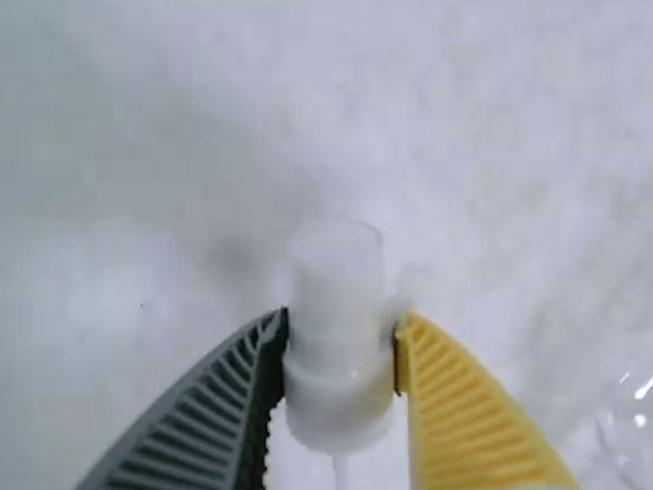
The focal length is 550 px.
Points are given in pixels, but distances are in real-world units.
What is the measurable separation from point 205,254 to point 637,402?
0.13m

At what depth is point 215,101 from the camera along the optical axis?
0.14 m

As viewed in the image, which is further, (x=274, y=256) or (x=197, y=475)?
(x=274, y=256)

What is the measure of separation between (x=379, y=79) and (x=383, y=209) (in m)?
0.03

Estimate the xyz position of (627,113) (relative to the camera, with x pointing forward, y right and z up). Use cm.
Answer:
(12.8, 7.1, 3.1)

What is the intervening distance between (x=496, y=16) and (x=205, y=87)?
0.227 feet

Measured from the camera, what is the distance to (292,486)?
174 mm

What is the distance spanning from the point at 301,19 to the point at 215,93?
27 millimetres

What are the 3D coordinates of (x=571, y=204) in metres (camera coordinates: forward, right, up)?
(0.137, 0.061, 0.010)

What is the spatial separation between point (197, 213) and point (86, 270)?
0.04 metres

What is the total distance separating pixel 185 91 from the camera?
0.14 metres

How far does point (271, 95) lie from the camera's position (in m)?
0.13

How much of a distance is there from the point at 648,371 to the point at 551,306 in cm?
3.5

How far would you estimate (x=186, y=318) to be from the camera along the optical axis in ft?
0.51

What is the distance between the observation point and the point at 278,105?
134 mm

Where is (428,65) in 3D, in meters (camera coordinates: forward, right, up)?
(0.128, 0.024, 0.042)

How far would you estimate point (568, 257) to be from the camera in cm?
14.2

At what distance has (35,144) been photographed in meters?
0.14

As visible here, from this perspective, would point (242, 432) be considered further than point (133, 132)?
No

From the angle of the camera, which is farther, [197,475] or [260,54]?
[260,54]

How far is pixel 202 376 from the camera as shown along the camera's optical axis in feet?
0.34
